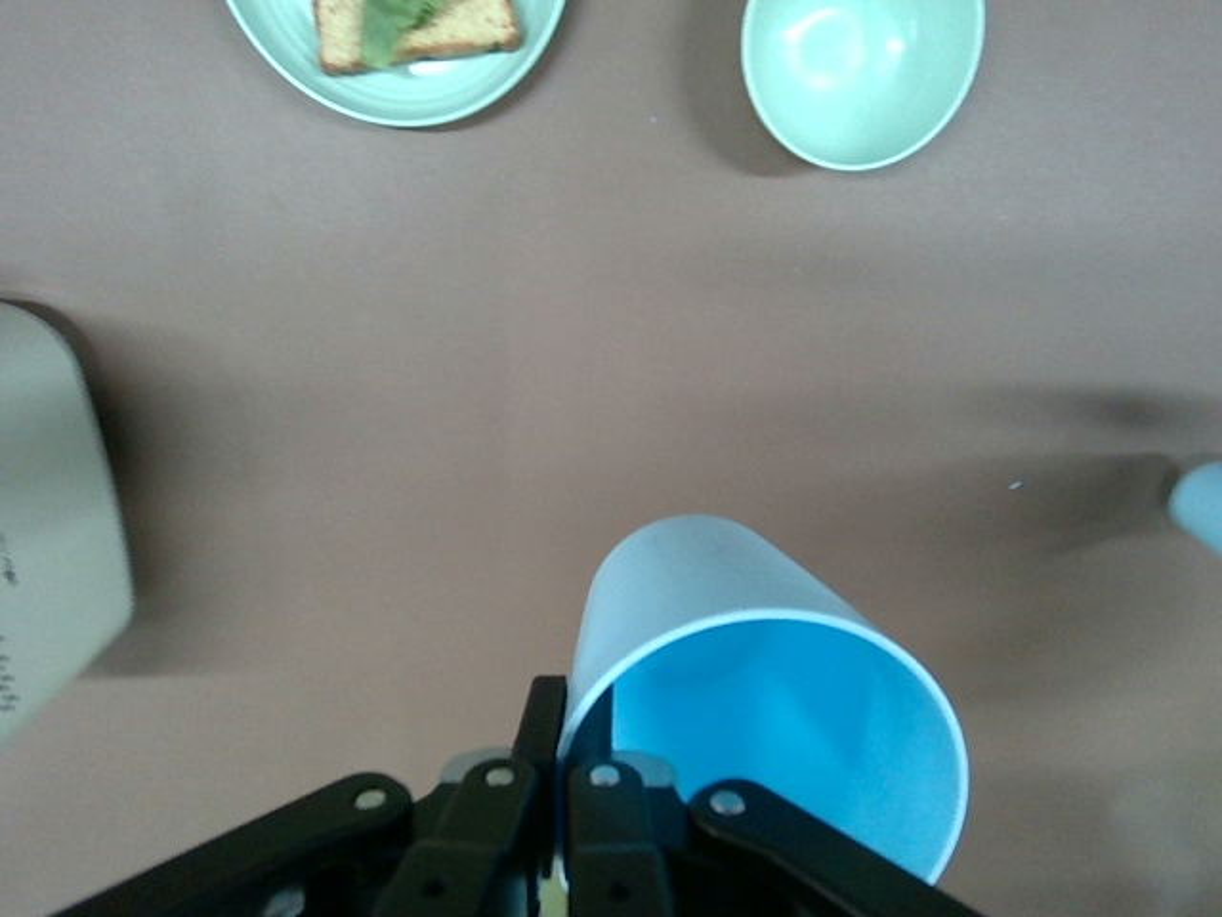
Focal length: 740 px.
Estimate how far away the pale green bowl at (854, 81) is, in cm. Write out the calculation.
Actual size ≈ 12.8 cm
Edges: (747, 85), (969, 85)
Apparent size = 969 - 747 = 222 px
Depth = focal length * actual size / apparent size = 740 * 12.8 / 222 = 42.7 cm
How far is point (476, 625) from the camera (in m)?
0.579
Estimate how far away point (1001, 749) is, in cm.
65.9
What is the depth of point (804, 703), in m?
0.183
